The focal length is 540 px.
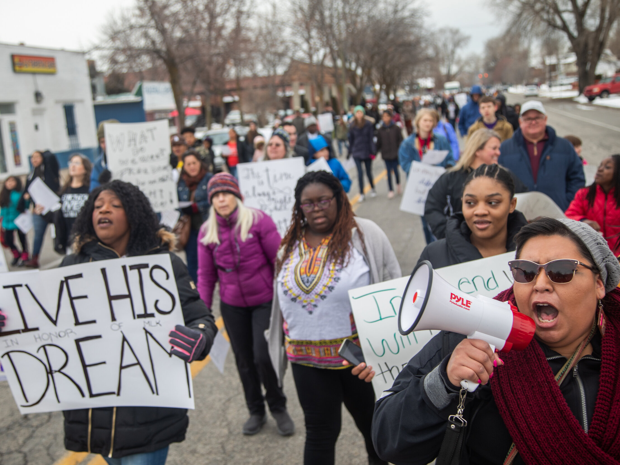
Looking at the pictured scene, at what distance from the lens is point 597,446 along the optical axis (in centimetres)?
133

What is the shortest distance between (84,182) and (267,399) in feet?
12.1

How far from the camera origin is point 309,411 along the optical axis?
2.81m

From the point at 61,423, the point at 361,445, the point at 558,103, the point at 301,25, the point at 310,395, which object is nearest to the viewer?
the point at 310,395

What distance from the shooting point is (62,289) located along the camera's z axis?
267 centimetres

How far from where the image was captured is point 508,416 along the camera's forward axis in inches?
55.7

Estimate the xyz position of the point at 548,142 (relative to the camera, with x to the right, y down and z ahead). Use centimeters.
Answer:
(206, -78, 463)

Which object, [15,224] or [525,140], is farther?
[15,224]

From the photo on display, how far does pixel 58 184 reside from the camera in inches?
307

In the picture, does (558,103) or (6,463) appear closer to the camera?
(6,463)

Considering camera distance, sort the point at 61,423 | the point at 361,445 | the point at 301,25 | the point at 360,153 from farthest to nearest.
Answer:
1. the point at 301,25
2. the point at 360,153
3. the point at 61,423
4. the point at 361,445

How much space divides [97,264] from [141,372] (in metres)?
0.58

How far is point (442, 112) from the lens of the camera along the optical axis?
111 ft

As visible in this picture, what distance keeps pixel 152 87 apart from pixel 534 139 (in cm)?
3397

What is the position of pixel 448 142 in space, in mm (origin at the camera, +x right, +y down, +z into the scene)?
(1824, -1190, 7058)

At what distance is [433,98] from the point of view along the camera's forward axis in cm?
5762

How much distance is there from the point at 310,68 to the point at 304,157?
22515 mm

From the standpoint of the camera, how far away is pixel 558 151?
4558mm

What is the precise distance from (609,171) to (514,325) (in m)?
3.06

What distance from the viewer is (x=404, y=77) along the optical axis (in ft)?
173

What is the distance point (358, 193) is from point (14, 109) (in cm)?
1795

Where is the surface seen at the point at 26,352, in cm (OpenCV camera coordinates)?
(-142, 60, 268)

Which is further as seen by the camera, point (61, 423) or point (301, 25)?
point (301, 25)
